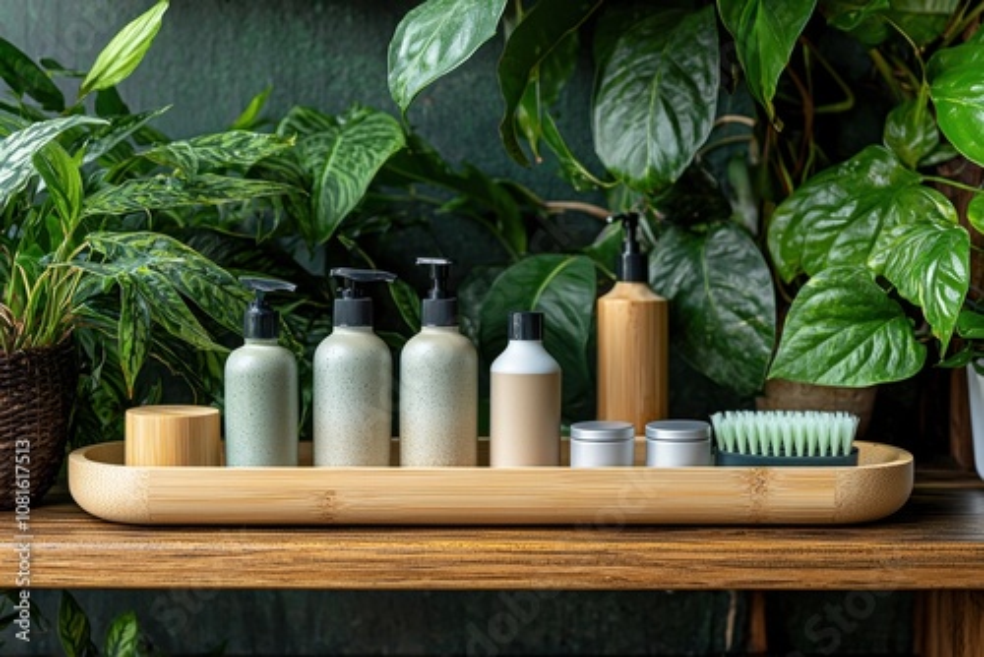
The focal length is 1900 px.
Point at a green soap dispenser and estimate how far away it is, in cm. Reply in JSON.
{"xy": [437, 382], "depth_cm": 142.0}
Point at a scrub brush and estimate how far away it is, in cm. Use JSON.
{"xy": [786, 437], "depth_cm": 142.1}
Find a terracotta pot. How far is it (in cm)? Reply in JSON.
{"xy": [819, 400], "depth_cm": 158.1}
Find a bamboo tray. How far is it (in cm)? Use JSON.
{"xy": [489, 492], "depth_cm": 137.2}
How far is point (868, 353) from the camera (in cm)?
142.3
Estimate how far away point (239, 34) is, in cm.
174.2
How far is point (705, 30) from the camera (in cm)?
152.3
